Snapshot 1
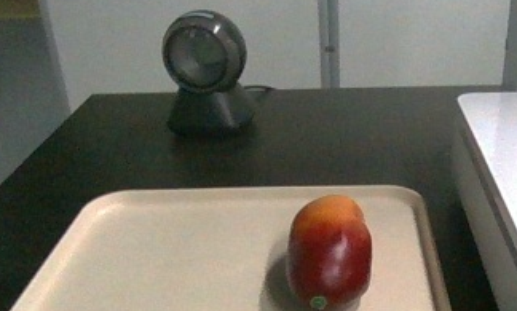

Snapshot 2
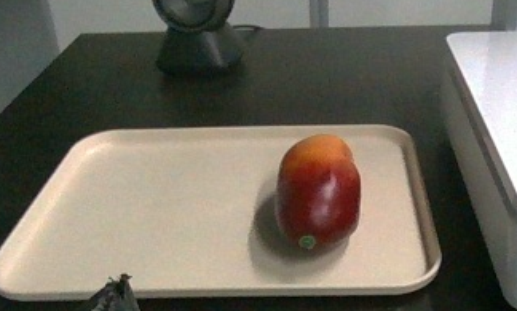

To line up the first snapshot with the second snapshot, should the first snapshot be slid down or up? up
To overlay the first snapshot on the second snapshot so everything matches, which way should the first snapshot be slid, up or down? up
